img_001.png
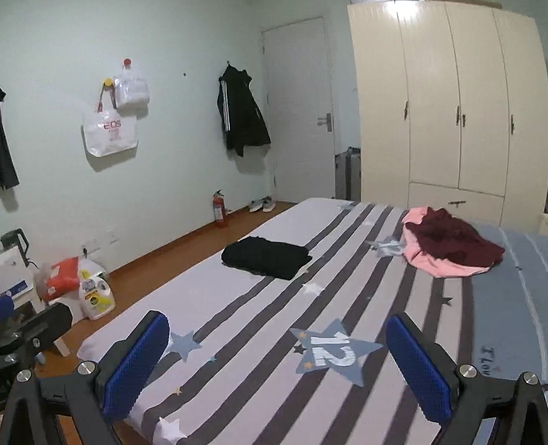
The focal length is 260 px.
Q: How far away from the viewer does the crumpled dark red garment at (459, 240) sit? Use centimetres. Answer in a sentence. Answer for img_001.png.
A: The depth at the crumpled dark red garment at (459, 240) is 85 cm.
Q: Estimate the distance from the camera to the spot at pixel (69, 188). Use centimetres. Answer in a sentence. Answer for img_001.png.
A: The estimated depth of the spot at pixel (69, 188) from the camera is 145 cm.
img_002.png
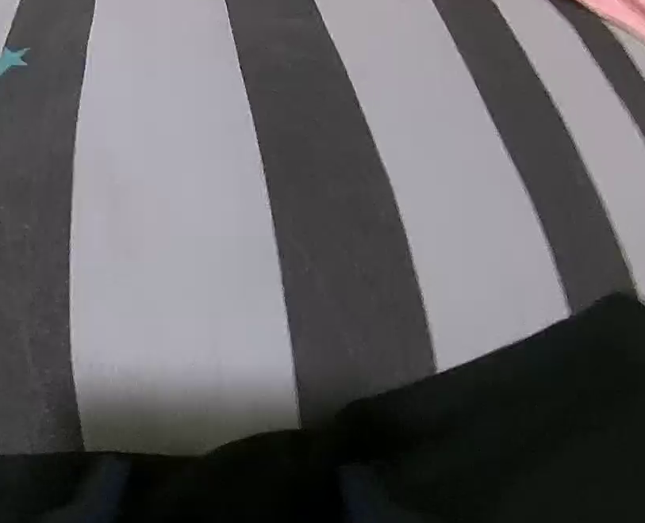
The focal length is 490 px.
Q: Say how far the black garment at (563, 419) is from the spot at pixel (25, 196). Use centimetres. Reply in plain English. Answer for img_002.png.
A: Straight-line distance, the black garment at (563, 419) to the spot at pixel (25, 196): 19 cm.
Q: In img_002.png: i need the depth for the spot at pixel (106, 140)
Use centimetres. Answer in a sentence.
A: Measured from the camera, the spot at pixel (106, 140) is 16 cm away.
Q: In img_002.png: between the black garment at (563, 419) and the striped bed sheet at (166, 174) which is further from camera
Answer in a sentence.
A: As for the black garment at (563, 419) and the striped bed sheet at (166, 174), the farther away is the striped bed sheet.
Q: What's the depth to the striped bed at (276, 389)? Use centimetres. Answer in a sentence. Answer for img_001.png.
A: From the lens, the striped bed at (276, 389) is about 45 cm away.
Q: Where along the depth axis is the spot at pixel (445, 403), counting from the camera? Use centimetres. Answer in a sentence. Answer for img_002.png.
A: The spot at pixel (445, 403) appears at a camera distance of 14 cm.
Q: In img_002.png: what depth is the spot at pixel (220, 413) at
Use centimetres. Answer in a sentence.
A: The depth at the spot at pixel (220, 413) is 13 cm.
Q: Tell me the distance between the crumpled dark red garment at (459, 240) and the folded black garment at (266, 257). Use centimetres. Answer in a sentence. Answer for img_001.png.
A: A straight line from the crumpled dark red garment at (459, 240) to the folded black garment at (266, 257) would be 77 cm long.
